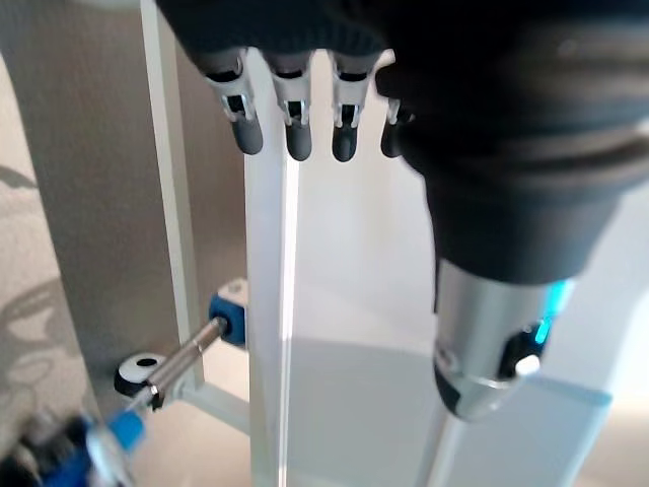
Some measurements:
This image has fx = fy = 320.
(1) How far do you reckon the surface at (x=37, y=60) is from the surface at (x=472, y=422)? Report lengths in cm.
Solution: 62.9 centimeters
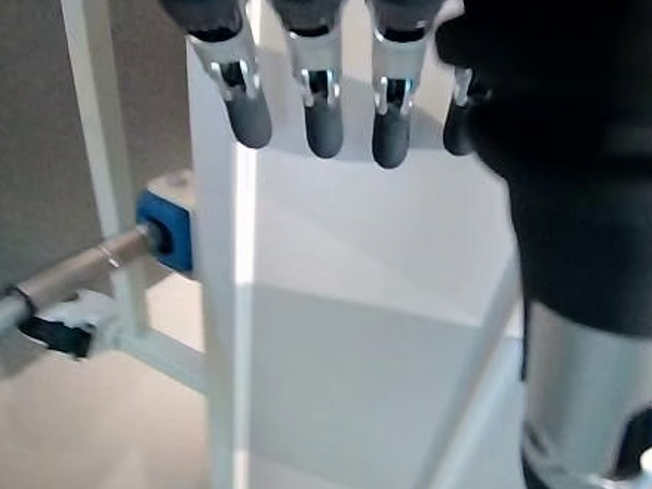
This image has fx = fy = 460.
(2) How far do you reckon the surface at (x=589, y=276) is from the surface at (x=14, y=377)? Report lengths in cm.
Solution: 75.6 centimeters
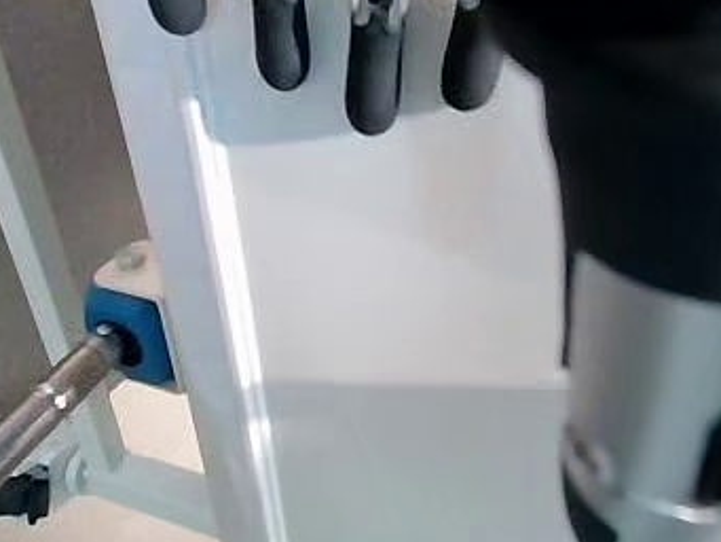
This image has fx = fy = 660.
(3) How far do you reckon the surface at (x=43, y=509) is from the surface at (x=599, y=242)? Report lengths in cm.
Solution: 60.6 centimeters
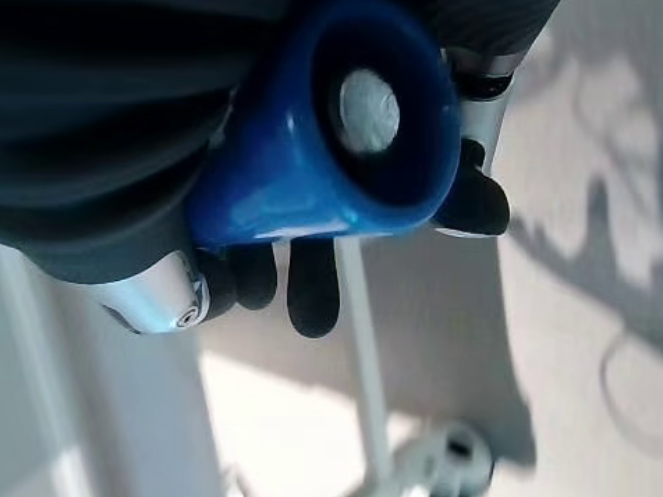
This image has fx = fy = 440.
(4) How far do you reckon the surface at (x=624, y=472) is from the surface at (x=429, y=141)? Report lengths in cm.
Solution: 57.7 centimeters
